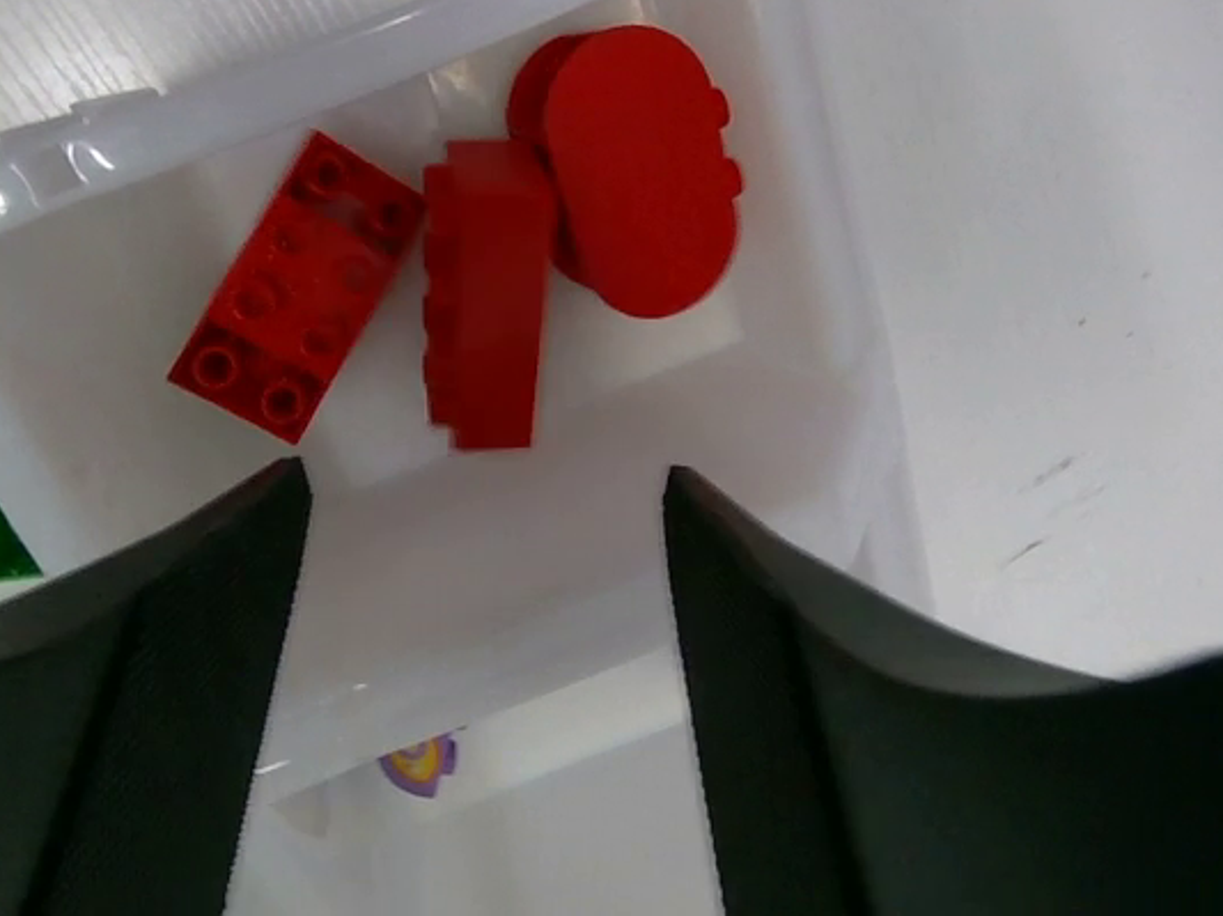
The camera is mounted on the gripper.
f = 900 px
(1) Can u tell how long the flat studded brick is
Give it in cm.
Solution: 6.4 cm
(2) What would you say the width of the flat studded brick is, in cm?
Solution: 3.2 cm
